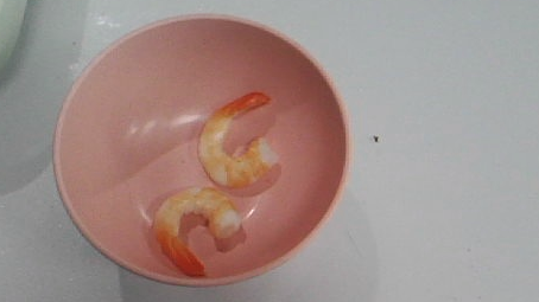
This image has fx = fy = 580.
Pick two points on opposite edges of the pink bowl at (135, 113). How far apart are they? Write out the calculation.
Physical size ≈ 13.2 cm
Opposite edges: (55, 150), (349, 150)
Apparent size = 349 − 55 = 294 px
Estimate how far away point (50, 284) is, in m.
0.305
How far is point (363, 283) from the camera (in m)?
0.306
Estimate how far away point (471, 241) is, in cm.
31.3
